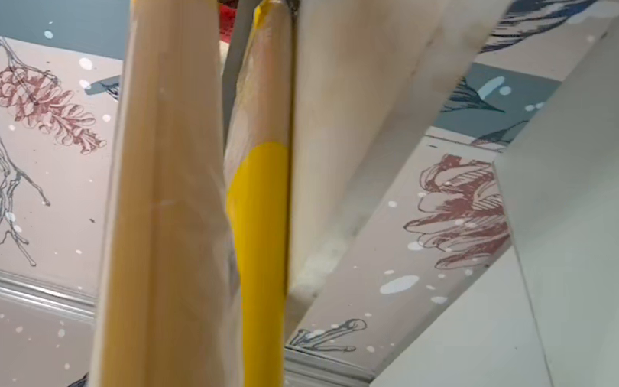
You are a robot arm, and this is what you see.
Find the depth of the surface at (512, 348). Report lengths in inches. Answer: It's about 26.6 inches away.
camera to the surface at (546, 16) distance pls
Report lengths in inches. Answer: Looks like 21.7 inches.
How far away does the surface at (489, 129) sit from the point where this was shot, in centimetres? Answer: 64.7 centimetres, roughly.
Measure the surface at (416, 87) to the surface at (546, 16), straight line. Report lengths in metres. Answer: Around 0.467 metres.
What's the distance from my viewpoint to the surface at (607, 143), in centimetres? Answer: Maybe 34.4 centimetres.
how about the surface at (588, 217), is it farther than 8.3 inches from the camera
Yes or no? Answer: Yes.
